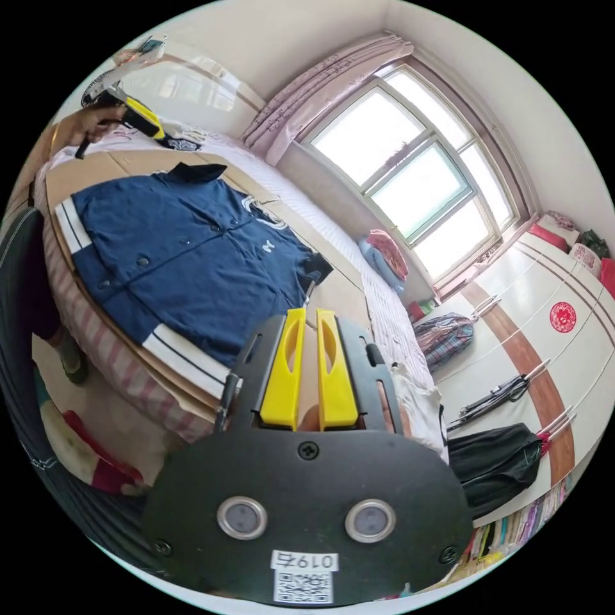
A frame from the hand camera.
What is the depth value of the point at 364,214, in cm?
217.6 cm.

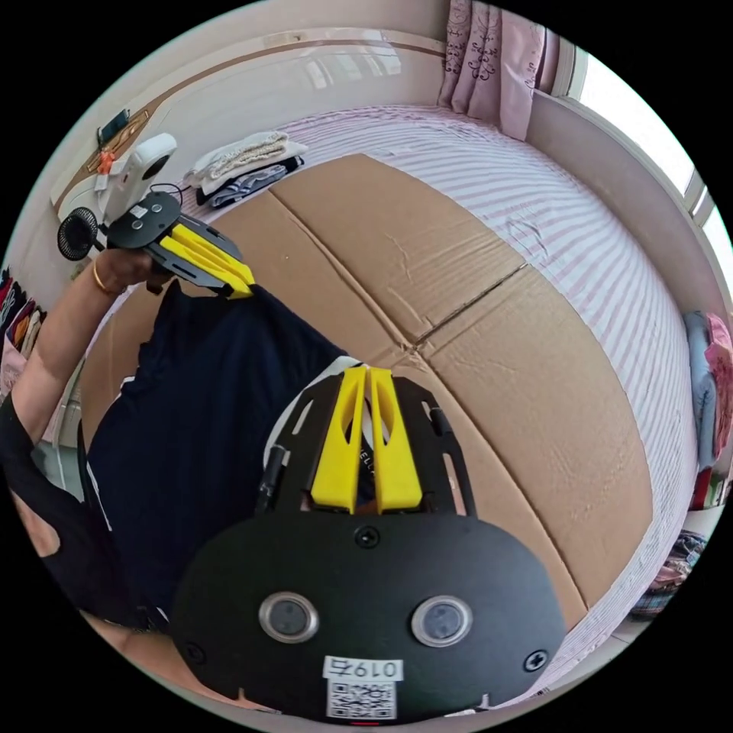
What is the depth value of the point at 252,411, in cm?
23.6 cm.

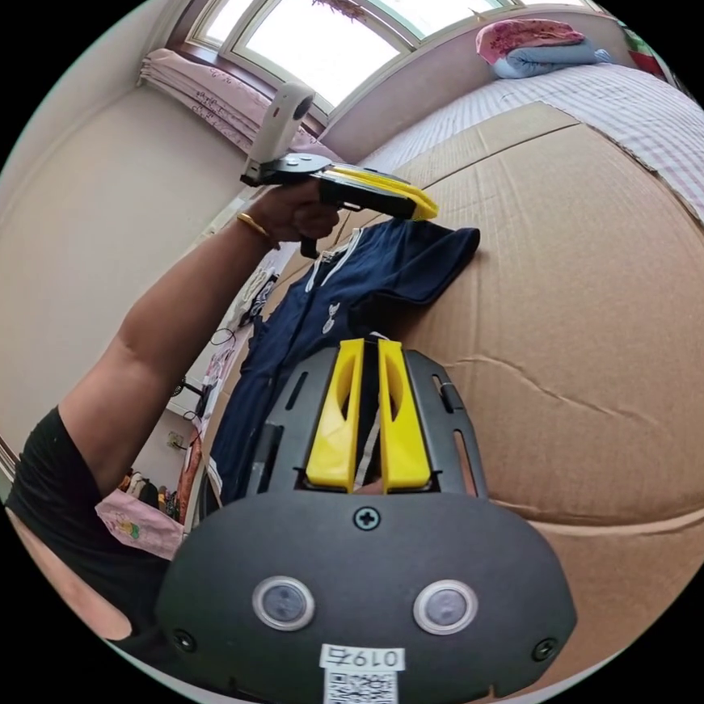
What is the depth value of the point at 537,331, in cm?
13.6 cm.

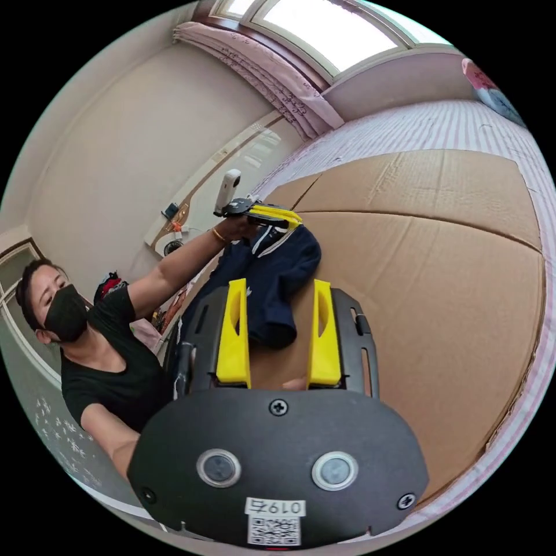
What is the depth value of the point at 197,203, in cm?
147.5 cm.

